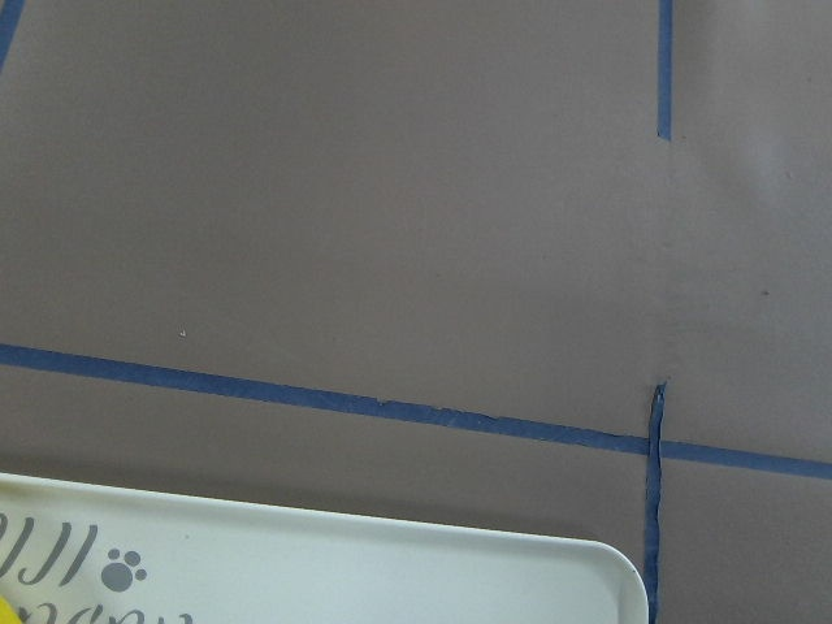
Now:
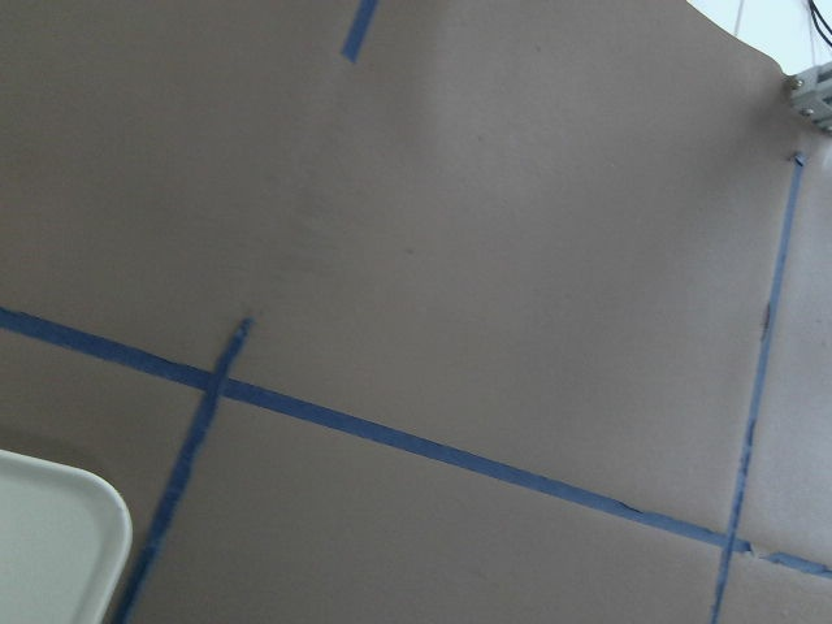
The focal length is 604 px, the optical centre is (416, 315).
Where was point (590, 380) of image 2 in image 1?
out of view
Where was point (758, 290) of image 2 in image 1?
out of view
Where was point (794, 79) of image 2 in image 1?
out of view
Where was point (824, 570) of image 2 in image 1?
out of view
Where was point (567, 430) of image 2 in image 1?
out of view
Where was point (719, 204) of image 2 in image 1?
out of view
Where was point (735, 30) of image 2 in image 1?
out of view
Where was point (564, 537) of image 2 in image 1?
out of view
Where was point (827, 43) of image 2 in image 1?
out of view
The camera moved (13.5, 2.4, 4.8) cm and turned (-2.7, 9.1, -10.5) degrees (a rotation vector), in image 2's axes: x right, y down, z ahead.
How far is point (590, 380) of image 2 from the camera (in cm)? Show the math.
Match in image 1: out of view, so can't triangulate
Estimated depth ≈ 41.0 cm
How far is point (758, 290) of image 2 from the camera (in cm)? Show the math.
Match in image 1: out of view, so can't triangulate
Estimated depth ≈ 48.3 cm
